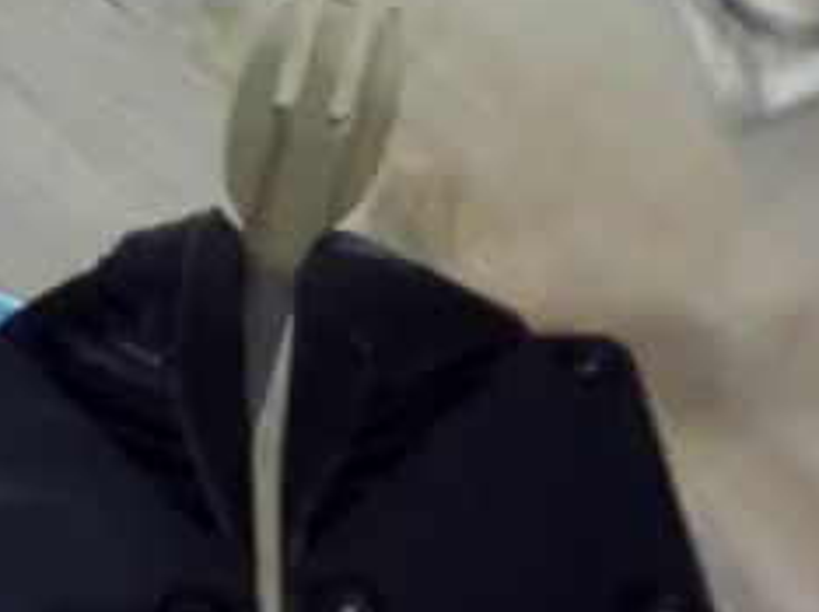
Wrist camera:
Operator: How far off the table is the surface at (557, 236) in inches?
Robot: 0.0
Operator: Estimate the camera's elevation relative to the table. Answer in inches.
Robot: 15.9
